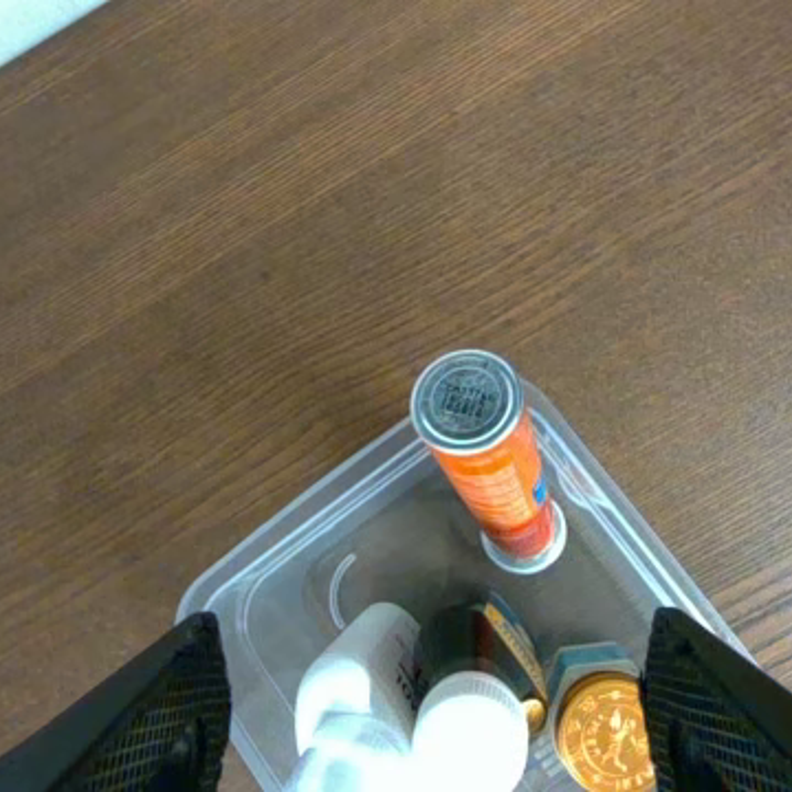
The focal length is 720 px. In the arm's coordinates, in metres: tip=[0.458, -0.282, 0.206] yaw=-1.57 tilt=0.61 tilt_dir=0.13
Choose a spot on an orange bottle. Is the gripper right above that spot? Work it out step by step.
Orange bottle: pixel (471, 419)
Going straight down, the gripper lands at: (481, 551)
Error right in the picture: about 0.003 m
Error up in the picture: about 0.039 m
Picture right, in the arm's axes = (cos(yaw), sin(yaw)) = (cos(-1.57), sin(-1.57)) = (0.001, -1.000)
Picture up, in the arm's axes = (-sin(yaw), cos(yaw)) = (1.000, 0.001)
Move = error right * picture right + error up * picture up = 0.003 * (0.001, -1.000) + 0.039 * (1.000, 0.001) = (0.039, -0.003) m
New position = tip + move = (0.458, -0.282) + (0.039, -0.003) = (0.497, -0.285) m
Distance to move = sqrt(0.039^2 + (-0.003)^2) = 0.039 m
Lined up (within 0.02 m)? 0.039 >= 0.02, so no
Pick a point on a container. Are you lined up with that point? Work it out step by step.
Container: pixel (368, 542)
Going straight down, the gripper lands at: (481, 551)
Error right in the picture: about -0.048 m
Error up in the picture: about 0.003 m
Picture right, in the arm's axes = (cos(yaw), sin(yaw)) = (cos(-1.57), sin(-1.57)) = (0.001, -1.000)
Picture up, in the arm's axes = (-sin(yaw), cos(yaw)) = (1.000, 0.001)
Move = error right * picture right + error up * picture up = -0.048 * (0.001, -1.000) + 0.003 * (1.000, 0.001) = (0.003, 0.048) m
New position = tip + move = (0.458, -0.282) + (0.003, 0.048) = (0.461, -0.234) m
Distance to move = sqrt(0.003^2 + 0.048^2) = 0.048 m
Lined up (within 0.02 m)? 0.048 >= 0.02, so no
